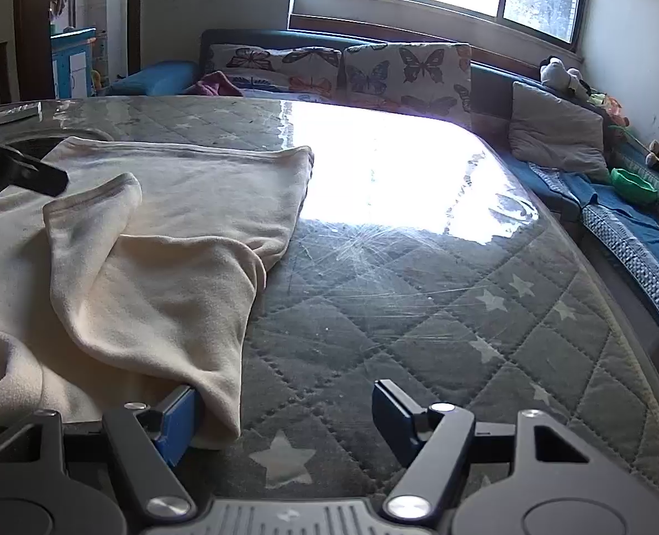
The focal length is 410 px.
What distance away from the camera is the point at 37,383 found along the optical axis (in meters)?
0.130

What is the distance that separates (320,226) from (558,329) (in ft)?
0.608

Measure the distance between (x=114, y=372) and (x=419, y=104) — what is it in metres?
1.878

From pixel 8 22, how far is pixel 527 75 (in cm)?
323.0

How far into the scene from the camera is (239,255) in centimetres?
21.5

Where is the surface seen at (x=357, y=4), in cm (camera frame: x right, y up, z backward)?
(22.0, 168.1, -223.8)

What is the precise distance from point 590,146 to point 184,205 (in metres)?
2.219

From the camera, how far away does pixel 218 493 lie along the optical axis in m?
0.132

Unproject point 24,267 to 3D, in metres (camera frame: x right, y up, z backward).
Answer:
(-0.190, 0.003, -0.205)

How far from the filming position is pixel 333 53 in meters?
1.723

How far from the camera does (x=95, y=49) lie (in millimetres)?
3207

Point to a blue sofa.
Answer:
[647, 237]

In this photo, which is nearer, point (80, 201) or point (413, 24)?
point (80, 201)

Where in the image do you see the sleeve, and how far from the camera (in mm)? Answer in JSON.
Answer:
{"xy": [95, 237], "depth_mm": 206}

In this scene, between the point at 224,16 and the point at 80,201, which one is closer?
the point at 80,201

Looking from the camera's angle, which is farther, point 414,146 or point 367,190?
point 414,146

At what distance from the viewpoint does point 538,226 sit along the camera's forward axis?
1.209 feet

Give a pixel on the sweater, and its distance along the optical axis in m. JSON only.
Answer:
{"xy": [189, 204], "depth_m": 0.296}

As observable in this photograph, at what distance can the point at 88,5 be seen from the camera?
3.059 m

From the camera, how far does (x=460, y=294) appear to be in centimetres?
25.8
